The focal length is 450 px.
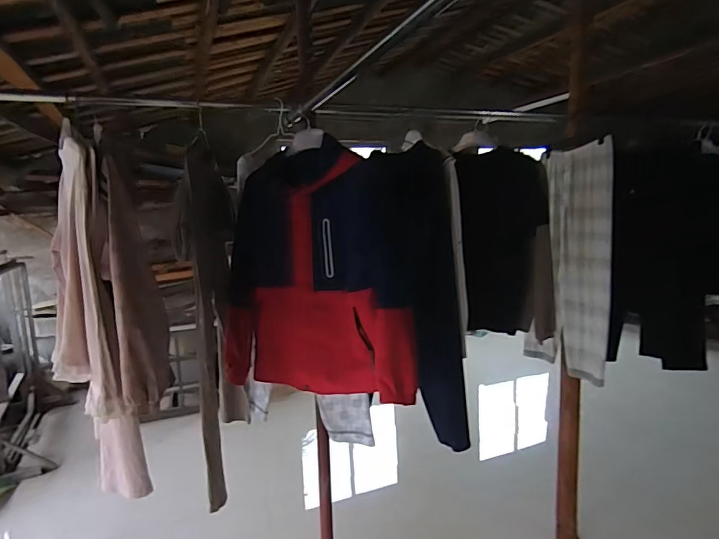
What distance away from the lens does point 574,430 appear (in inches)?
83.92

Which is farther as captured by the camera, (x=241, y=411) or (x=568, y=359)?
(x=568, y=359)

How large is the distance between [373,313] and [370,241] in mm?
204

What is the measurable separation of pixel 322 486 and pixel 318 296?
0.812 m

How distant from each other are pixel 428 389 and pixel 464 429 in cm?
19.4

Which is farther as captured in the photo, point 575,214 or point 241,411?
point 575,214

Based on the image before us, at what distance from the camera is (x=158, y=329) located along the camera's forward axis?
3.781ft

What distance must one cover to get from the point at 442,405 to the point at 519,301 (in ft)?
1.885

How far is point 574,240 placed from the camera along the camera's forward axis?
1886mm

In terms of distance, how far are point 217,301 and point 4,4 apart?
1.544m

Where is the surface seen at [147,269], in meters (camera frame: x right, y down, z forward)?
(-0.544, -0.001, 1.156)

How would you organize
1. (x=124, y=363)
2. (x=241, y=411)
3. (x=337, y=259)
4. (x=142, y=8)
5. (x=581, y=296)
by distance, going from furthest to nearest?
1. (x=142, y=8)
2. (x=581, y=296)
3. (x=241, y=411)
4. (x=337, y=259)
5. (x=124, y=363)

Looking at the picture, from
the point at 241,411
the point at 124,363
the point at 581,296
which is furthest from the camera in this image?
the point at 581,296

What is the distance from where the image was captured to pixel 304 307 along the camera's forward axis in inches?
53.25

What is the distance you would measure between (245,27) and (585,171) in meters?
1.945

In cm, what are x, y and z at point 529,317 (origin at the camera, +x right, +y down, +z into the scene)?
(64.6, 18.2, 170.8)

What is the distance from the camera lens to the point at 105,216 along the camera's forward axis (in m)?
1.110

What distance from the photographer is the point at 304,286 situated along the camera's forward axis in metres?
1.341

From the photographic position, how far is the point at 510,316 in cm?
181.3

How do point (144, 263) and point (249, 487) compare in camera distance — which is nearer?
point (144, 263)

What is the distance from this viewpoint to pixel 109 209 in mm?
1099

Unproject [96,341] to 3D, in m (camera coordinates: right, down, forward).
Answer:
(-0.651, 0.178, 1.116)

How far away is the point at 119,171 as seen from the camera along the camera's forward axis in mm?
1135
